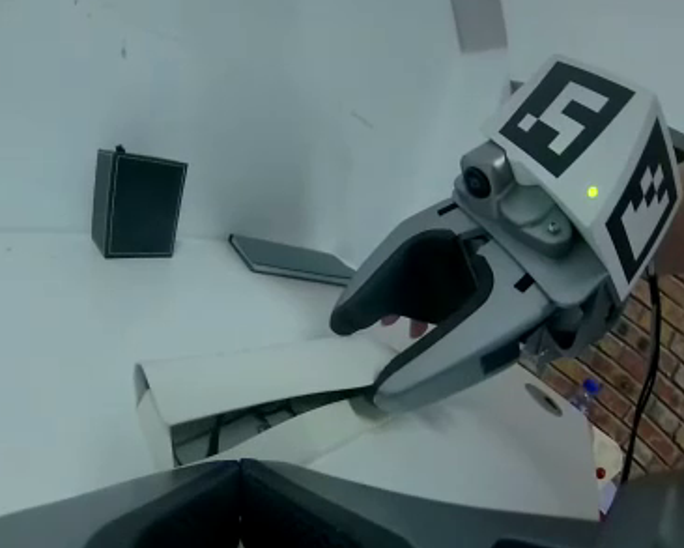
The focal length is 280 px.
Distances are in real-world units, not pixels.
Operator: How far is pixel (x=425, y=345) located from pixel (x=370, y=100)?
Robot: roughly 25.8 inches
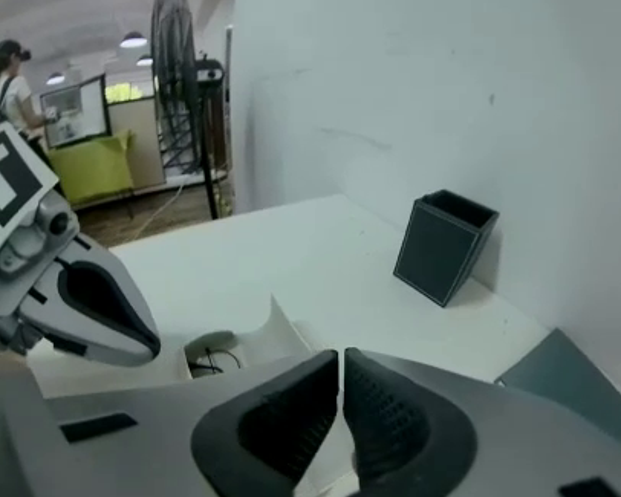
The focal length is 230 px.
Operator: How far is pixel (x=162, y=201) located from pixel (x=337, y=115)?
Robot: roughly 88.9 inches
